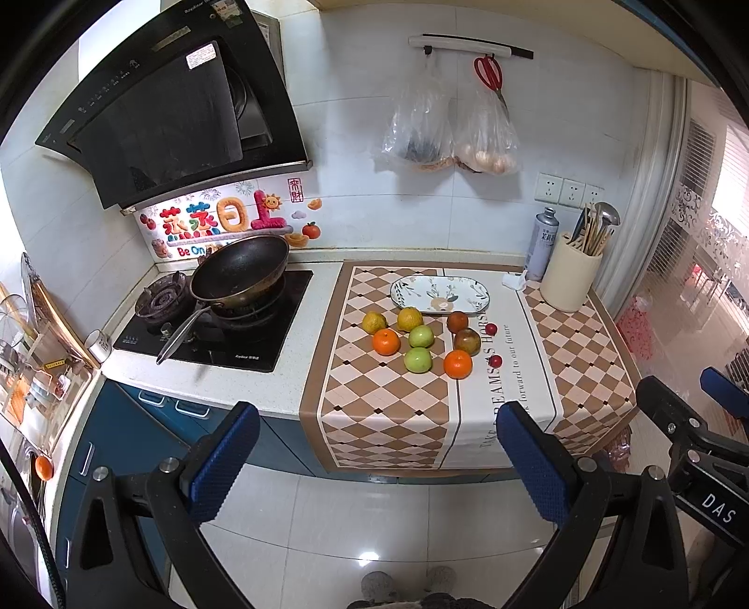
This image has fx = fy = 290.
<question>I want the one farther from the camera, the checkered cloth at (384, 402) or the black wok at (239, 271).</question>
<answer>the black wok</answer>
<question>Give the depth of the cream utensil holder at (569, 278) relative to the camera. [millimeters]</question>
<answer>~676 millimeters</answer>
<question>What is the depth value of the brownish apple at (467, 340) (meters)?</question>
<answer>~0.632 meters</answer>
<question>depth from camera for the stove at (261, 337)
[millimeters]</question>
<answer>~722 millimeters</answer>
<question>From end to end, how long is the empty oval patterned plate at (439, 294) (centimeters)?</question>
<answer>~28.7 centimeters</answer>
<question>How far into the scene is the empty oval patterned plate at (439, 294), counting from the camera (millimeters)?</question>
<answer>~813 millimeters</answer>
